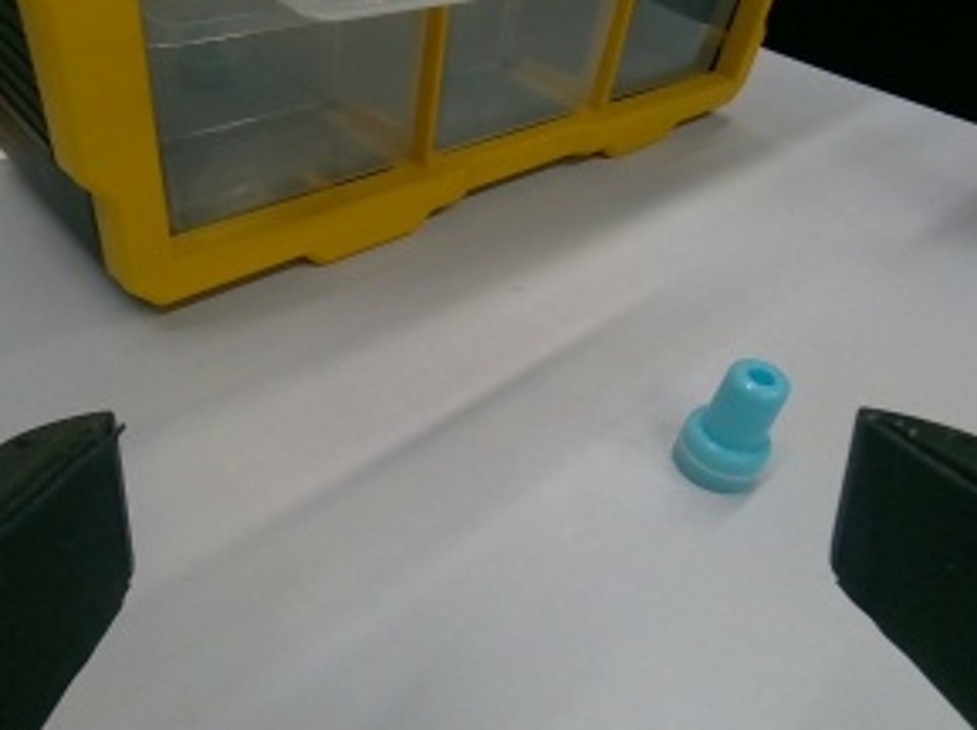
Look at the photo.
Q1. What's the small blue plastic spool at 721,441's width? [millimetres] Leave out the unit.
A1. 22

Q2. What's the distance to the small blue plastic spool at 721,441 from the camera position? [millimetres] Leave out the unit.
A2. 218

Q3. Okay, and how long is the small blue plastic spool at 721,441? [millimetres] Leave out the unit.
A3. 40

